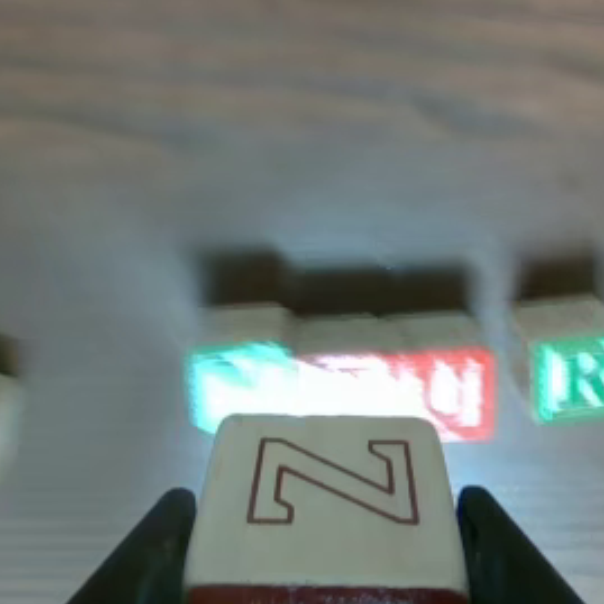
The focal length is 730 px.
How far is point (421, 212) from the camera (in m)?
0.236
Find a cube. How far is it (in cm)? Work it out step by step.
Position in the image: (328, 587)
Opposite edges: (189, 546), (461, 546)
Size in the image = 461 - 189 = 272 px
Real size ≈ 2.9 cm
Distance = focal length · real size / size in the image = 730 · 2.9 / 272 = 7.8 cm
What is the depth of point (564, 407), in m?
0.226
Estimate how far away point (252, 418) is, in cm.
9.8
